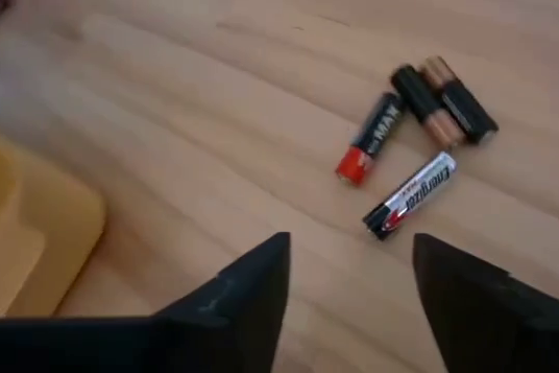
- How long is the red-and-black battery at (356, 163) physically in centimetres?
- 5.0cm
- From the camera, how far is the red-and-black battery at (356, 163) in centimetres?
- 16.4cm
- How wide is the red-and-black battery at (356, 163), so I know how far to open the claw in centimetres?
- 1.3cm
